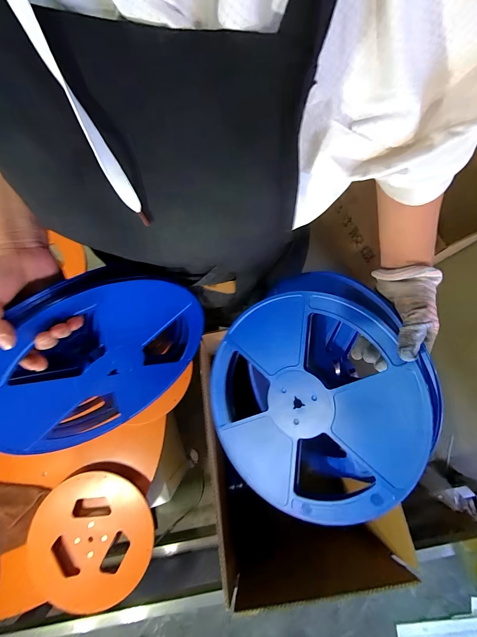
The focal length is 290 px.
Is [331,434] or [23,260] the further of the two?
[331,434]

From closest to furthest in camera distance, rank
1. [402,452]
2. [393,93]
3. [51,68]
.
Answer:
[51,68] → [393,93] → [402,452]

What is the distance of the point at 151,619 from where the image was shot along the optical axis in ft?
2.332

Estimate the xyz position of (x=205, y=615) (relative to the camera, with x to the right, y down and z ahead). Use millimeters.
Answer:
(-79, 713, 702)

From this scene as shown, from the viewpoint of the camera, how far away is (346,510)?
391mm

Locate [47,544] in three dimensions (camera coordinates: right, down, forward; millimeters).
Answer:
(-427, 504, 653)

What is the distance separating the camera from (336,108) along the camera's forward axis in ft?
0.591

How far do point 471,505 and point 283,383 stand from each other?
3.766 ft

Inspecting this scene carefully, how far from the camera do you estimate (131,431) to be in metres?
0.742

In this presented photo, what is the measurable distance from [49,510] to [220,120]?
86.3 centimetres

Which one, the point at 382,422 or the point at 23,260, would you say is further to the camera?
the point at 382,422

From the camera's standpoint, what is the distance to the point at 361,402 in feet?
1.271

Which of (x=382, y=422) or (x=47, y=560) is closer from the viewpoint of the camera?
(x=382, y=422)

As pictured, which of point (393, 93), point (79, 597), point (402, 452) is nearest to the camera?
point (393, 93)

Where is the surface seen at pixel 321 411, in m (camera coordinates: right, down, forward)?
(0.117, 0.130, 0.409)

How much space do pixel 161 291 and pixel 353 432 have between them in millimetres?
324

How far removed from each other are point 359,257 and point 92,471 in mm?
1181

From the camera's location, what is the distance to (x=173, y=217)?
238mm

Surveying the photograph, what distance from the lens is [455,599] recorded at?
2.333 feet

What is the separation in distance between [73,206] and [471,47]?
10.72 inches

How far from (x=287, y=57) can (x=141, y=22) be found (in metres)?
0.070

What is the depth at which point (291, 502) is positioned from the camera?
429mm

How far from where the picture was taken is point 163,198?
222mm
